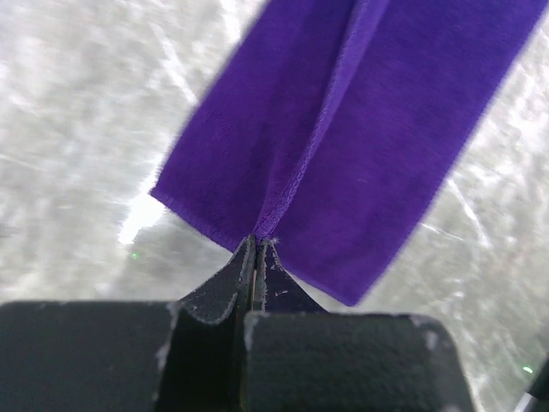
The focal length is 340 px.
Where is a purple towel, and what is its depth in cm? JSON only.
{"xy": [321, 145], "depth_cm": 23.4}
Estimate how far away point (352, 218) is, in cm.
24.6
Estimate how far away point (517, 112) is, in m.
0.268
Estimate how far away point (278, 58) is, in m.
0.224
